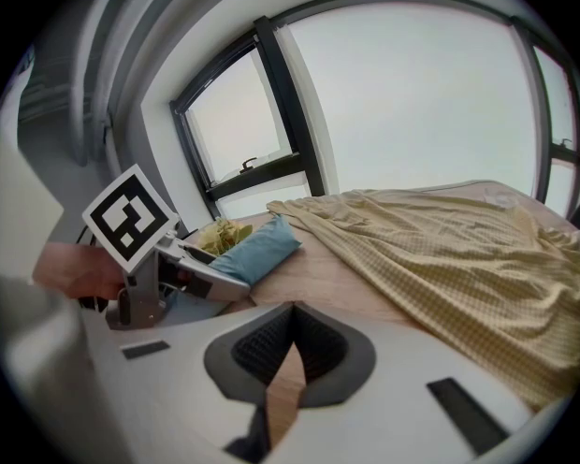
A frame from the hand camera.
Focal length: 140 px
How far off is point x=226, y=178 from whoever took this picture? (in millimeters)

1002 millimeters

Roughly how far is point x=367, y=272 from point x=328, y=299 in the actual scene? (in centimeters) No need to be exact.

6 centimeters

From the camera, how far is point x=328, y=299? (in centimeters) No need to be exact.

15 centimeters

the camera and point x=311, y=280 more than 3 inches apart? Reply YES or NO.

YES

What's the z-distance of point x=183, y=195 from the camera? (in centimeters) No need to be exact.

90 centimeters

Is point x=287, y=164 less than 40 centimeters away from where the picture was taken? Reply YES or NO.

NO

